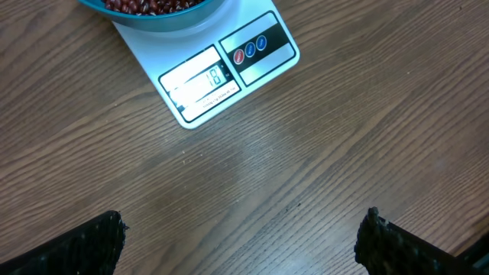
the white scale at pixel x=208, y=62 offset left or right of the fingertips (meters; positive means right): -0.04
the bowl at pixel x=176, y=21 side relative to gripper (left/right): left
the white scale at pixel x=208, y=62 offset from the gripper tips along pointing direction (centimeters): 19
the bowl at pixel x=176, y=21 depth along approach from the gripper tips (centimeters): 16
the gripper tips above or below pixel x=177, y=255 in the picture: above
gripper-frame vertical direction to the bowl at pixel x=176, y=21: up
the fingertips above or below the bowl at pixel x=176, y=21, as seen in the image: below
